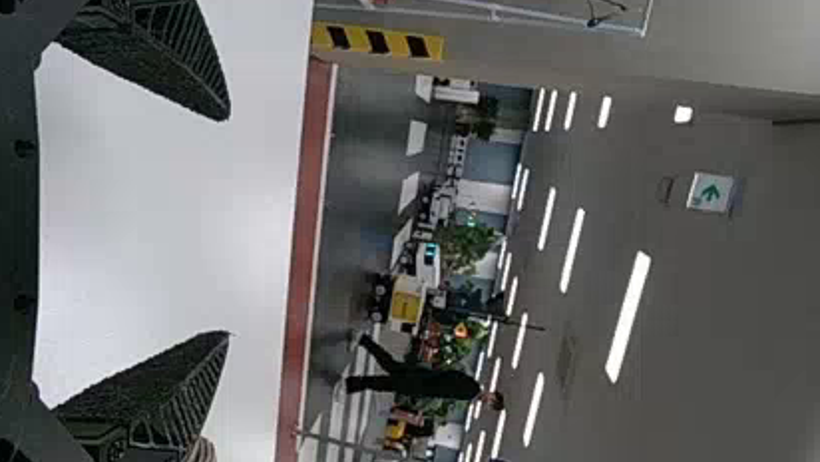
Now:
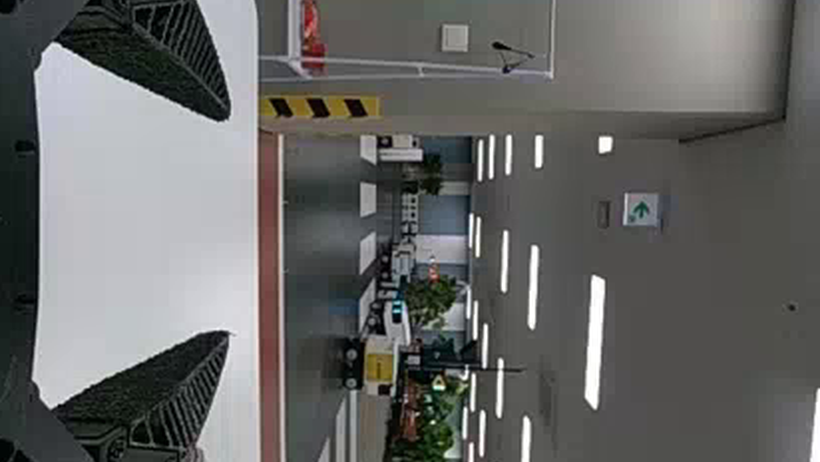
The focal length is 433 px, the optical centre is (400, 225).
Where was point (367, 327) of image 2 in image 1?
[398, 265]
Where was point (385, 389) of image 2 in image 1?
[408, 327]
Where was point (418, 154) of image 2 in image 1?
[475, 96]
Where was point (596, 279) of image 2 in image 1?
[641, 256]
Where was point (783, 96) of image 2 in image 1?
out of view
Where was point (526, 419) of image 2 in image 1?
[540, 375]
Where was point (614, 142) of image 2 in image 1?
[693, 113]
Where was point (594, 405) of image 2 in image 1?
[613, 378]
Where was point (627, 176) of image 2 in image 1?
[703, 154]
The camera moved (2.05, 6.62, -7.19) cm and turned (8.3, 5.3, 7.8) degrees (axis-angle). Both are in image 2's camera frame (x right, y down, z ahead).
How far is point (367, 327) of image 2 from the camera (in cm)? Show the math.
Same point in image 1: (398, 265)
Lens distortion: small
Corrected for the turn = (398, 265) rotated by (-8.3, -5.3, -7.8) degrees = (367, 332)
Shift in y = 332 - 327 = 5 px, too small to triangulate
Depth by eye ≈ 737.0 cm
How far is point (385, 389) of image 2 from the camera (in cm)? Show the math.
Same point in image 1: (408, 327)
Lens distortion: small
Corrected for the turn = (408, 327) rotated by (-8.3, -5.3, -7.8) degrees = (386, 397)
Shift in y = 397 - 389 = 8 px, too small to triangulate
Depth by eye ≈ 554.3 cm
